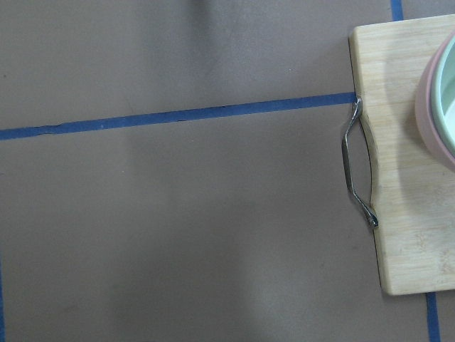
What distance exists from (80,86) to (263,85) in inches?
6.99

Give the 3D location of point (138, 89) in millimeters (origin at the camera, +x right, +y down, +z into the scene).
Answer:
(-87, -77, 316)

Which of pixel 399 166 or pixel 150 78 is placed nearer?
pixel 399 166

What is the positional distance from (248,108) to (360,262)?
17.5 centimetres

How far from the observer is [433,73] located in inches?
9.05

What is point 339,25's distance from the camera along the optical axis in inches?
12.20

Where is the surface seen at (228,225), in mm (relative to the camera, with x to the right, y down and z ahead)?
(0, 52, 308)

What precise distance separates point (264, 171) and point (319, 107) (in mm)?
78

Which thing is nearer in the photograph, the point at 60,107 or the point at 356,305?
the point at 356,305

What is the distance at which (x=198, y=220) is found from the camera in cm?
31.0

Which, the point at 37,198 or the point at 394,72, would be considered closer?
the point at 394,72

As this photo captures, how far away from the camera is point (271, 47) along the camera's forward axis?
1.024 ft

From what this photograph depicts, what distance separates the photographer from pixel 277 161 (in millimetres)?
308

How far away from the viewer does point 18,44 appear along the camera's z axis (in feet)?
1.06

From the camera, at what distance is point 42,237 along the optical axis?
1.036 ft

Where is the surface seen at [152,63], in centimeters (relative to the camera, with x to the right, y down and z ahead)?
(-7.3, -10.3, 31.7)

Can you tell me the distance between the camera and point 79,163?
31.7cm

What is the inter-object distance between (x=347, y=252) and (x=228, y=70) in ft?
0.66

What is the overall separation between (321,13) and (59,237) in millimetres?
328

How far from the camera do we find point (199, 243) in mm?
309

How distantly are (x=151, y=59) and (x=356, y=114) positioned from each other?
7.87 inches
